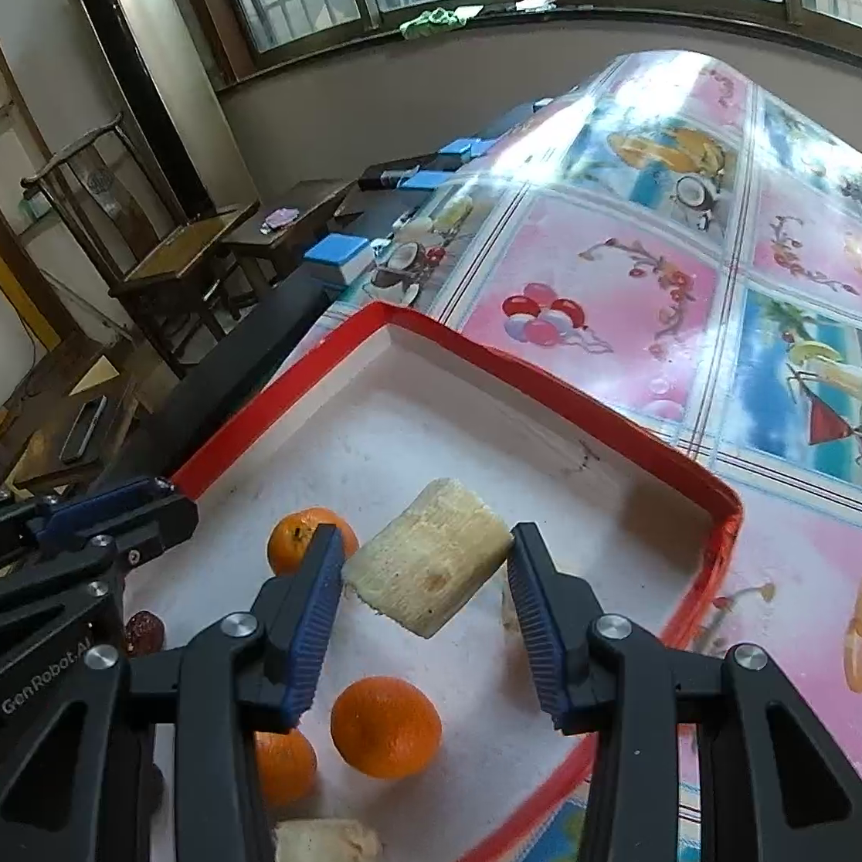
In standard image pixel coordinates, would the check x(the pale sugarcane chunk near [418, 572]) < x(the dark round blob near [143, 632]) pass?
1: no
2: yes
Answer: 1
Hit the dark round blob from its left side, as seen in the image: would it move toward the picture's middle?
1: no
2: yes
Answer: 2
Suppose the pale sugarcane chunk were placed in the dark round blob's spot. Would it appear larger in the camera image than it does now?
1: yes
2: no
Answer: 2
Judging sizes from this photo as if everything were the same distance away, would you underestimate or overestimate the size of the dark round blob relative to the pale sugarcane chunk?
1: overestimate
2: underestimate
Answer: 2
